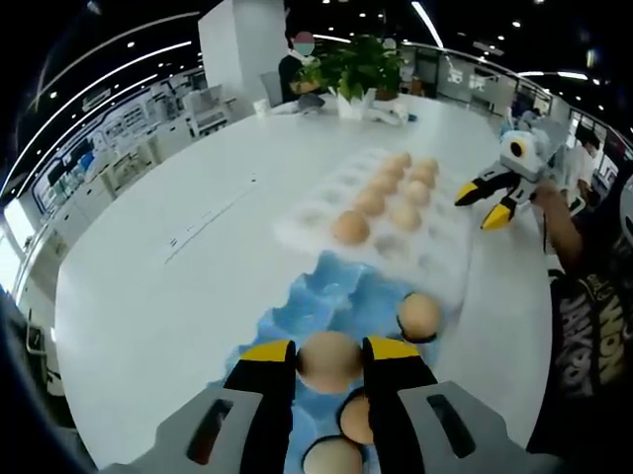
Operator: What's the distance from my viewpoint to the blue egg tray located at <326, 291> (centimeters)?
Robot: 19.9
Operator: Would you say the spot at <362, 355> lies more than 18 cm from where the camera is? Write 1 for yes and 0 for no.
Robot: 0
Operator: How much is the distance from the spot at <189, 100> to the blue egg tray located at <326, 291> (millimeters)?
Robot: 2866
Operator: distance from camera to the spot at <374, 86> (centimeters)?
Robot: 52.5
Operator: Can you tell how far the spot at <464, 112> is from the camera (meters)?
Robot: 0.960
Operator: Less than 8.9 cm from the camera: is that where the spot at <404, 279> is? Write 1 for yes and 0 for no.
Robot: 0
